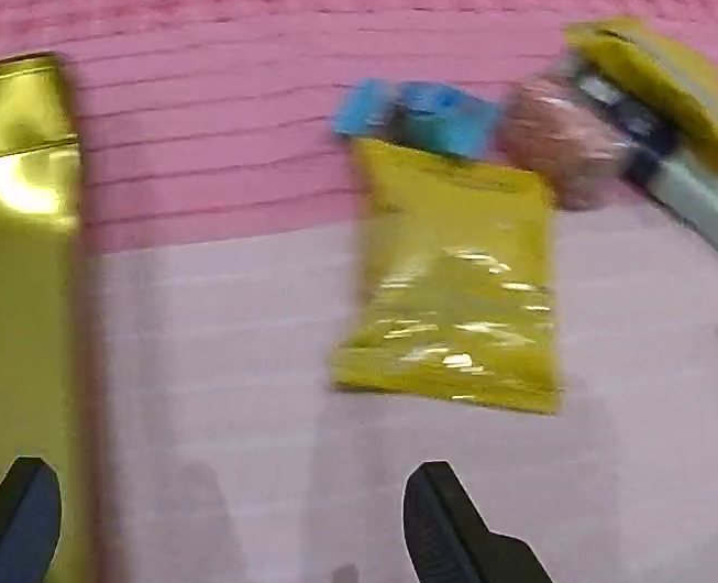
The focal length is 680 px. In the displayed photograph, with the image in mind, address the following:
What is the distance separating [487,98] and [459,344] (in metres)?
0.132

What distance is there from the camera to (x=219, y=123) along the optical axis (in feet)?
0.878

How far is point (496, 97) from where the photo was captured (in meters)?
0.292

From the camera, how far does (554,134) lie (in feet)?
0.799

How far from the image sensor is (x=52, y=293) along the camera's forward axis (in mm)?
215

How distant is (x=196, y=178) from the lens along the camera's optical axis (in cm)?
25.0

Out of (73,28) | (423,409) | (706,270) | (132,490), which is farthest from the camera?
(73,28)

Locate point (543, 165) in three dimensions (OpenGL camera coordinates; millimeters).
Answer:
(73, 48, -253)

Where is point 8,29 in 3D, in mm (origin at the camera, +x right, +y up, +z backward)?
(-177, 140, -300)

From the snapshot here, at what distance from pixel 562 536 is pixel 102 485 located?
5.38 inches

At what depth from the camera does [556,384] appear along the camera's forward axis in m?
0.214

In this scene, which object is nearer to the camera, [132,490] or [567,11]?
[132,490]

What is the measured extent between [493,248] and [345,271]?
0.051m

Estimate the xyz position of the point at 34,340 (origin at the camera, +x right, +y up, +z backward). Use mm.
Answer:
(-106, -16, -204)

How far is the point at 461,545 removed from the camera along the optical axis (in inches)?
3.58

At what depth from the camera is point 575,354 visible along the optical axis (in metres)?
0.222

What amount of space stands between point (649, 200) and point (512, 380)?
113mm

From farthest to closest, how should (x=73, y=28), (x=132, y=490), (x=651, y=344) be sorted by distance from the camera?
(x=73, y=28) → (x=651, y=344) → (x=132, y=490)

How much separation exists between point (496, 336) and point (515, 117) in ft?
0.310

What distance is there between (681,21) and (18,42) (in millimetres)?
377

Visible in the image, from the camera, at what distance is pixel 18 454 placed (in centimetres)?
18.2

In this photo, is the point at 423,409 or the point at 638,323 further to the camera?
the point at 638,323

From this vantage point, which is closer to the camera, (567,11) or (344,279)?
(344,279)
